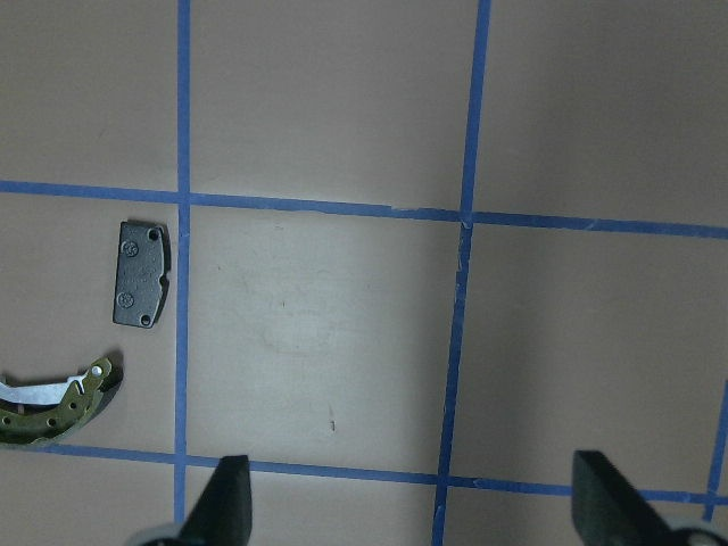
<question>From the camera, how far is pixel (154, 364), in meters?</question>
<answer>0.471</answer>
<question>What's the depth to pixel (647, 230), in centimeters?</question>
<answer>43.8</answer>
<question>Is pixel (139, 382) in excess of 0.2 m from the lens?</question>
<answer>Yes</answer>
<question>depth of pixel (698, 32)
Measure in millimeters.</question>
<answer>413</answer>
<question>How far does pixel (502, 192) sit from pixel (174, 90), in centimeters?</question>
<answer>28.3</answer>
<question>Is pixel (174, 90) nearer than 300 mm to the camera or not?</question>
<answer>No</answer>
